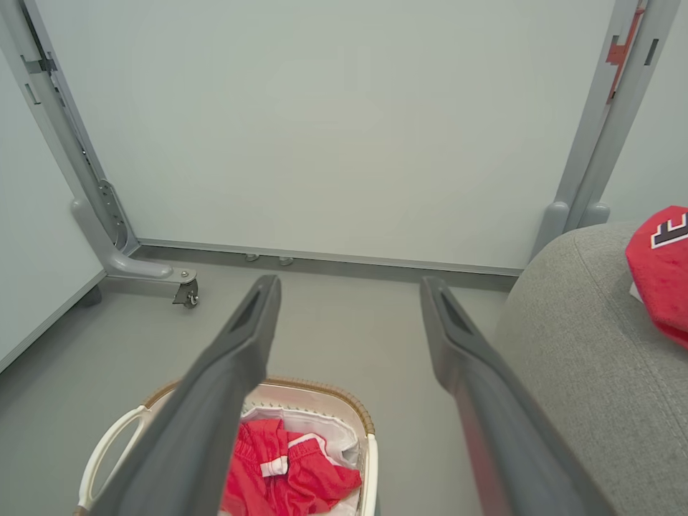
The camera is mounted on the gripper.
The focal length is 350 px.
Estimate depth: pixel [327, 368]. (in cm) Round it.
64 cm, roughly.
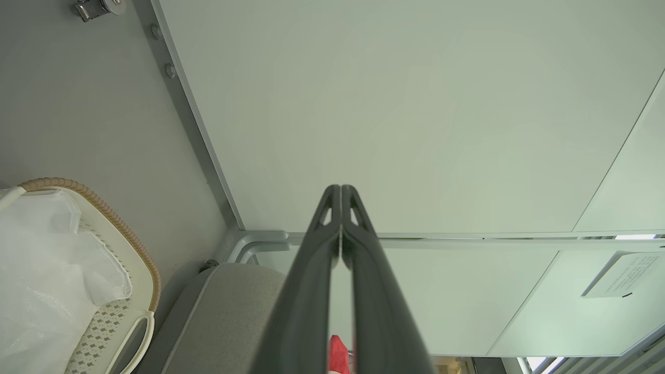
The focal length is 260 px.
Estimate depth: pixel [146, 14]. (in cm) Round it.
58 cm, roughly.
